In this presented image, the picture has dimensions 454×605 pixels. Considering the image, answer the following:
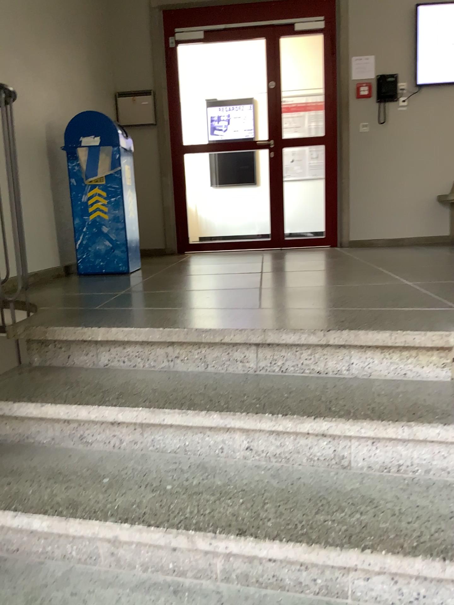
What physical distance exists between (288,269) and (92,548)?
2.21 meters

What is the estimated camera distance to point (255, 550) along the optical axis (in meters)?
1.13

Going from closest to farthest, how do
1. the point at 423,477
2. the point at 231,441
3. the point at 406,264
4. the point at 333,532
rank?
the point at 333,532
the point at 423,477
the point at 231,441
the point at 406,264

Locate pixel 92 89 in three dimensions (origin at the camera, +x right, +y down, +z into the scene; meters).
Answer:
(-1.17, -1.80, 4.40)

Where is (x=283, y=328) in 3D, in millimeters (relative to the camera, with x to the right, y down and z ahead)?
(196, 111, 1704)

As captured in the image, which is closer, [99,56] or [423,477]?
[423,477]

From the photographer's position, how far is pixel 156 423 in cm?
154

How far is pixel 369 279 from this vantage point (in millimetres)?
2662

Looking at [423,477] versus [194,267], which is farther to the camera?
[194,267]

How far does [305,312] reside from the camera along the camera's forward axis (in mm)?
1921

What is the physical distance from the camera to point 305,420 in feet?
4.59

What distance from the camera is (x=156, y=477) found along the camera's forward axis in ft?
4.54

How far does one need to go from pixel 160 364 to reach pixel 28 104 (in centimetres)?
219

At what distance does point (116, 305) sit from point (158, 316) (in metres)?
0.41

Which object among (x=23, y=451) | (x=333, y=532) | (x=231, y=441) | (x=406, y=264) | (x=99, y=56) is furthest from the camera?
(x=99, y=56)

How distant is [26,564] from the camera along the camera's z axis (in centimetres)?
130

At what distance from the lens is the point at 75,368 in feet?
6.04

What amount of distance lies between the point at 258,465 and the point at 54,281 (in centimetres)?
226

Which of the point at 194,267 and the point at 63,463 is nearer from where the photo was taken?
the point at 63,463

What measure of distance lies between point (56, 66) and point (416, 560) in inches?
146

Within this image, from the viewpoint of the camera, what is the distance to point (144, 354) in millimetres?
1812

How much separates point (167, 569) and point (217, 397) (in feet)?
1.61

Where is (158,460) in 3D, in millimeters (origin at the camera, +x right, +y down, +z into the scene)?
(-196, 479, 1457)
